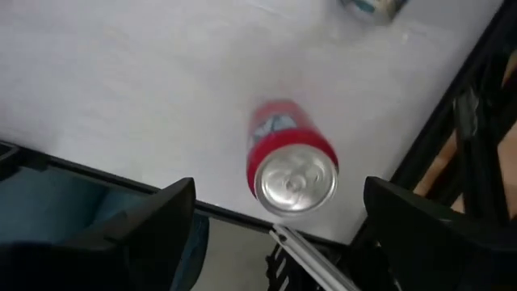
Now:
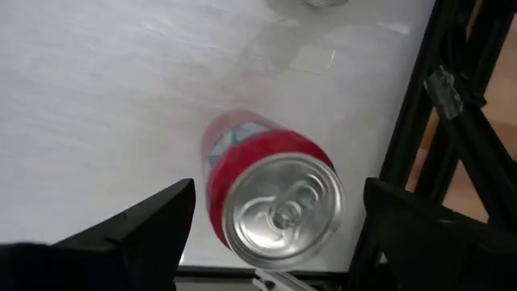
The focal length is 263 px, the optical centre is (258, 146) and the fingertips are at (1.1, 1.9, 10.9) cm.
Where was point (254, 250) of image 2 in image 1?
[271, 202]
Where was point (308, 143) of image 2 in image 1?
[322, 142]
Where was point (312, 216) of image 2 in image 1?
[313, 189]
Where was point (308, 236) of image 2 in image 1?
[309, 201]
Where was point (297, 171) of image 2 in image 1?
[309, 159]
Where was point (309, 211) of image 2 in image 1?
[312, 185]
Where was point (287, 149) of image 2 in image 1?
[306, 143]
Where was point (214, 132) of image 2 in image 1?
[260, 114]
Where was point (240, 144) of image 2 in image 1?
[275, 133]
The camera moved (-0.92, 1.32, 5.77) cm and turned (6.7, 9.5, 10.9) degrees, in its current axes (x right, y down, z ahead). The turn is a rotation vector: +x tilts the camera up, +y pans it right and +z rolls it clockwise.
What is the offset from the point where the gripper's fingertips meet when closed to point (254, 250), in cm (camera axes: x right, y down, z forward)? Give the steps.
In image 1: (271, 202)
Lens distortion: small, but there's too little parallax to triangulate reliably
Depth ≈ 11.0 cm
Right of the camera = (x - centre x) × depth / focal length = (254 - 258) × 11.0 / 263 = -0.2 cm
Down from the camera = (y - centre y) × depth / focal length = (250 - 146) × 11.0 / 263 = 4.3 cm
Offset = (right, down, depth) - fingertips = (-0.2, 4.3, 11.0) - (1.1, 1.9, 10.9) = (-1.3, 2.4, 0.1) cm
Between the fingers? no
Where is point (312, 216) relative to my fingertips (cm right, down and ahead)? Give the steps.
In image 1: (313, 189)
Lens distortion: small
Corrected for the turn = (313, 189) rotated by (-6.7, -9.5, -10.9) degrees = (280, 213)
Shift in x = 280 - 312 = -32 px
Pixels from centre = 280 - 258 = 22 px
Depth = (focal length × move right - pixels from centre × move ahead) / shift = (263 × (-0.92) - 22 × 5.77) / (-32) = (-241.96 - 126.94) / (-32) = -368.9 / (-32) = 11.5 cm
Right of the camera = (x - centre x) × depth / focal length = (312 - 258) × 11.5 / 263 = 2.4 cm
Down from the camera = (y - centre y) × depth / focal length = (216 - 146) × 11.5 / 263 = 3.1 cm
Offset = (right, down, depth) - fingertips = (2.4, 3.1, 11.5) - (1.1, 1.9, 10.9) = (1.3, 1.2, 0.6) cm
Between the fingers? maybe
